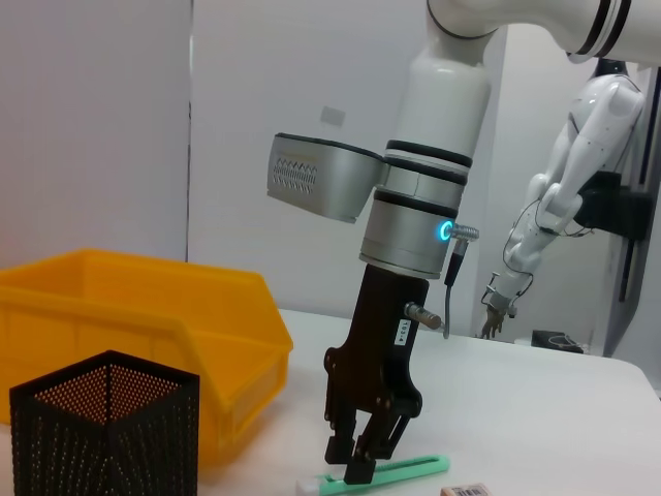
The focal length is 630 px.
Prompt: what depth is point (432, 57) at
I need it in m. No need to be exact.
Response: Estimated at 0.41 m.

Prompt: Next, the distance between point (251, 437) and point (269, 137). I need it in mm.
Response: Best guess: 441 mm.

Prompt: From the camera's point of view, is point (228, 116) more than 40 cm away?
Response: Yes.

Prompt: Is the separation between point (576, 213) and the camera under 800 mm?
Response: No.

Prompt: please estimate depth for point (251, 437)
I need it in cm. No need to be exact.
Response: Point (251, 437) sits about 52 cm away.

